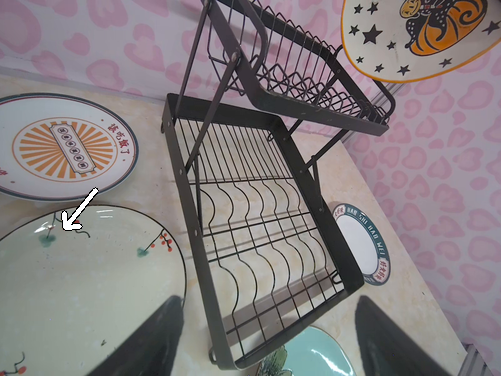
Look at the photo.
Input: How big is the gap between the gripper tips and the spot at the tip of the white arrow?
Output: approximately 11.5 in
